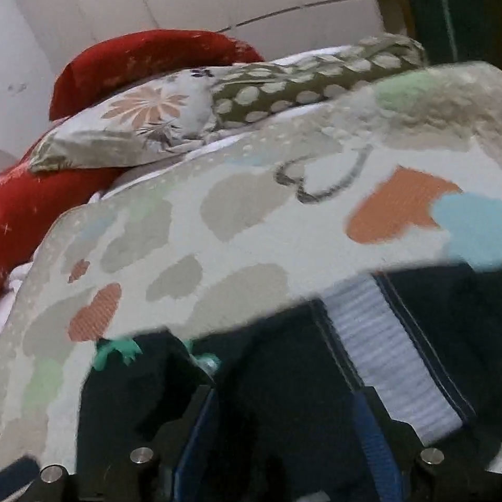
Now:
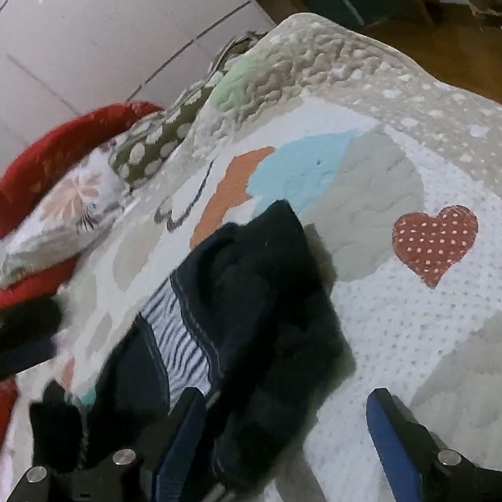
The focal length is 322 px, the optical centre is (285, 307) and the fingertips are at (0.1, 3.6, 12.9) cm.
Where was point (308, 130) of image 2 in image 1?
[496, 192]
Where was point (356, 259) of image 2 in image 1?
out of view
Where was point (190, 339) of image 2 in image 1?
[415, 363]
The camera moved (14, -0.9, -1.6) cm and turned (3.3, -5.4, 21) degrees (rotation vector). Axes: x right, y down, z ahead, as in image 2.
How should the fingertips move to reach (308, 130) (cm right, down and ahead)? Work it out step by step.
Same point in image 1: (496, 192)
Lens distortion: too large to triangulate
Estimated depth ≈ 23.2 cm
Right of the camera ≈ 1.9 cm
Down from the camera ≈ -14.3 cm
Offset = (right, down, depth) - fingertips = (1.9, -14.3, 23.2) - (0.1, 3.6, 12.9) = (1.8, -17.9, 10.3) cm
Is that point where the fingertips would close? no
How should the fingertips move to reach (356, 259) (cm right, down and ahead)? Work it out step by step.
Same point in image 1: out of view, so can't triangulate
Estimated depth ≈ 15.8 cm
Right of the camera = (x - centre x) * depth / focal length = (356 - 285) * 15.8 / 322 = 3.5 cm
Down from the camera = (y - centre y) * depth / focal length = (259 - 307) * 15.8 / 322 = -2.4 cm
Offset = (right, down, depth) - fingertips = (3.5, -2.4, 15.8) - (0.1, 3.6, 12.9) = (3.4, -6.0, 2.9) cm
Is that point where the fingertips would close? no
